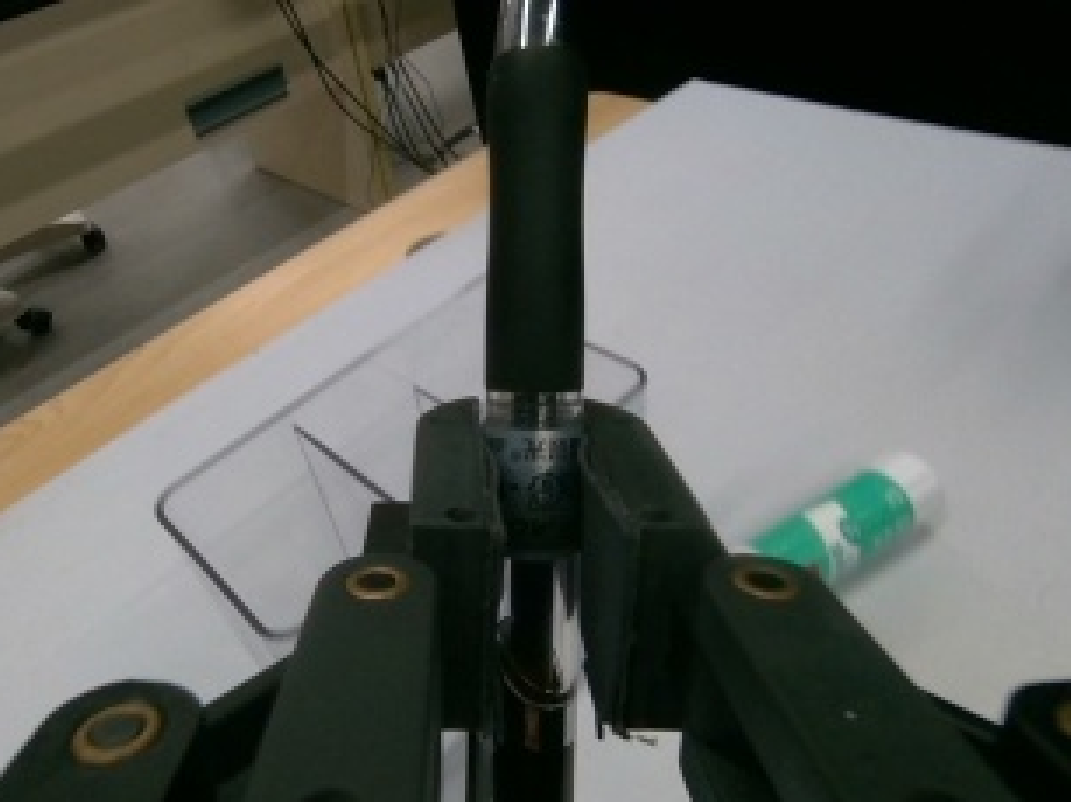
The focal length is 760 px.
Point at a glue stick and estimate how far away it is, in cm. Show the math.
Pixel: (852, 513)
Edges: (829, 493), (872, 562)
Apparent size = sqrt((872 - 829)^2 + (562 - 493)^2) = 81 px
True size: about 2.5 cm
Distance from the camera = focal length * true size / apparent size = 760 * 2.5 / 81 = 23.5 cm
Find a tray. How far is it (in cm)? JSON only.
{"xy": [281, 509], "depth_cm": 21.9}
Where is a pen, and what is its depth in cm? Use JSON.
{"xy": [537, 264], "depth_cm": 8.7}
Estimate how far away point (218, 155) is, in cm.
225.6
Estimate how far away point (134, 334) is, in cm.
161.5
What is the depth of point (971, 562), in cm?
25.4
